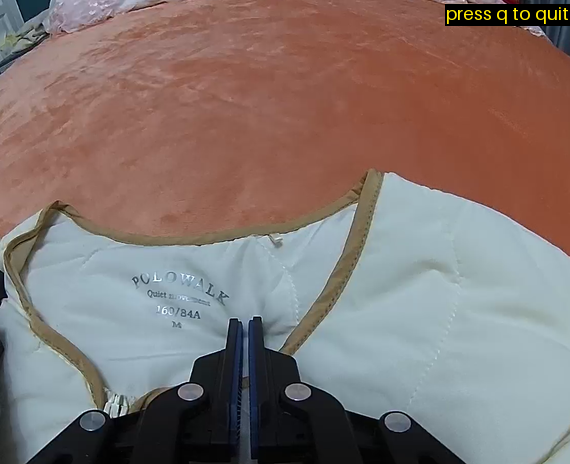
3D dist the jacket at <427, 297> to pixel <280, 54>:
10.2 inches
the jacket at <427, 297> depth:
4.4 inches
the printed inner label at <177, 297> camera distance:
4.6 inches
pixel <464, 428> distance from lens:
3.2 inches
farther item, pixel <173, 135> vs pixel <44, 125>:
pixel <44, 125>
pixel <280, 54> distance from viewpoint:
10.8 inches
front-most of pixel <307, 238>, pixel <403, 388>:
pixel <403, 388>
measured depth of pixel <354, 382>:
3.8 inches
